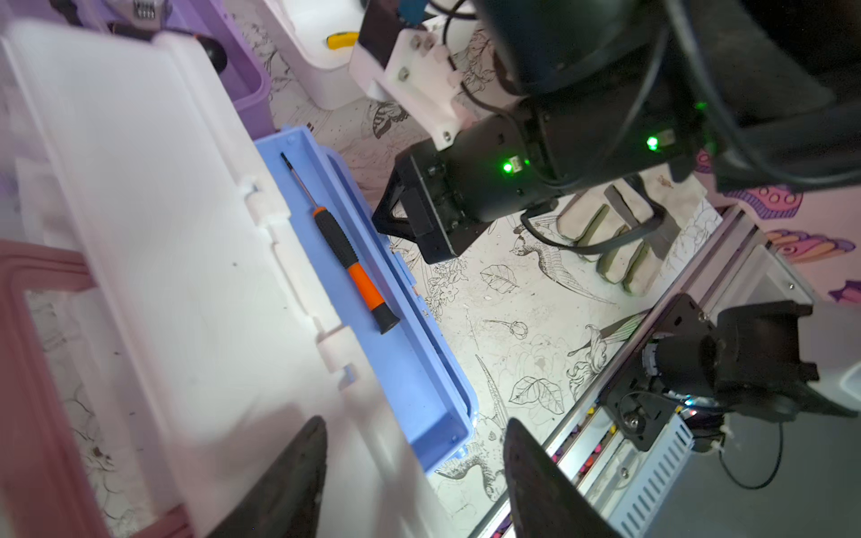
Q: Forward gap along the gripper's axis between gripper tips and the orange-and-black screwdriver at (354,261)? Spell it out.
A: sixteen centimetres
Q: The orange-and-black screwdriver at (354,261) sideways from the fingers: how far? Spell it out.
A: five centimetres to the left
